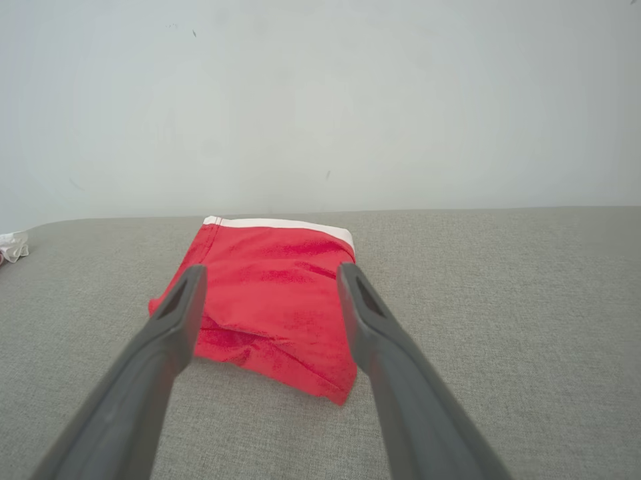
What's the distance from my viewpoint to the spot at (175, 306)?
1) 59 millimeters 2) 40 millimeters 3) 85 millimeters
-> 3) 85 millimeters
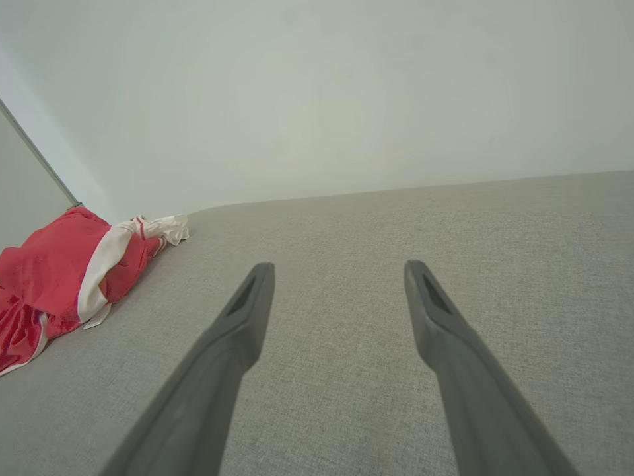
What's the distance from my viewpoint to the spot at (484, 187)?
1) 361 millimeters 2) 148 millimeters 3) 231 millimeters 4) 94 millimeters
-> 1) 361 millimeters
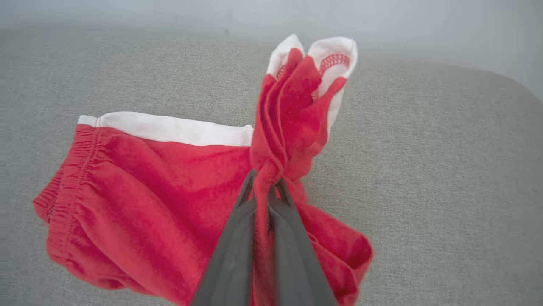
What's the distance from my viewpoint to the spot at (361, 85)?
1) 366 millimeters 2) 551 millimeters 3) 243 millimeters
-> 3) 243 millimeters
